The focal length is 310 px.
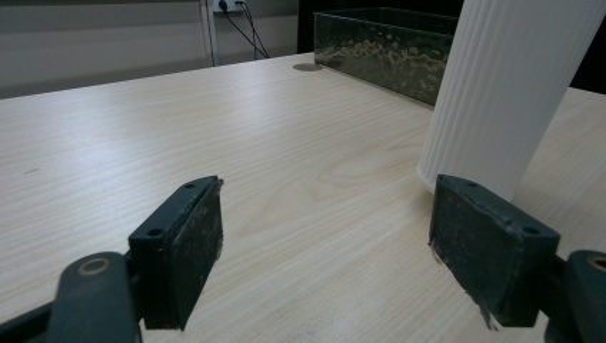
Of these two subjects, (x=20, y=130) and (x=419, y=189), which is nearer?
(x=419, y=189)

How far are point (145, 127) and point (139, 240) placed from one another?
10.51 inches

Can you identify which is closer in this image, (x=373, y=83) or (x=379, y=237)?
(x=379, y=237)

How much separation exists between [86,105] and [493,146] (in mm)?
384

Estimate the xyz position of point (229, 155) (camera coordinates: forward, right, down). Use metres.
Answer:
(0.259, -0.060, -0.013)

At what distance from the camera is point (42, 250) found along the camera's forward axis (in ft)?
0.540

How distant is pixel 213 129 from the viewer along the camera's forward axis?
0.300 metres

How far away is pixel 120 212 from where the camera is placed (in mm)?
193

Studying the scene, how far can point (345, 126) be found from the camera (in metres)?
0.318

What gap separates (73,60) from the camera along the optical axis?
4.024ft

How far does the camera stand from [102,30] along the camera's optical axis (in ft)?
4.003

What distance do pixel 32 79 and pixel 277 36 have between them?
109.2 centimetres

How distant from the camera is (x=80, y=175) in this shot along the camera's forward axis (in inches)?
8.87

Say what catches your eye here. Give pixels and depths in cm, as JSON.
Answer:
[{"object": "basket", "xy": [386, 43], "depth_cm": 37.9}]

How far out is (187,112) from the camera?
0.331 m

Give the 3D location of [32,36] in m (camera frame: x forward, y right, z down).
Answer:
(1.127, -0.988, -0.493)

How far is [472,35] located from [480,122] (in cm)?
4.5

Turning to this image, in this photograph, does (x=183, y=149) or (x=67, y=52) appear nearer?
(x=183, y=149)
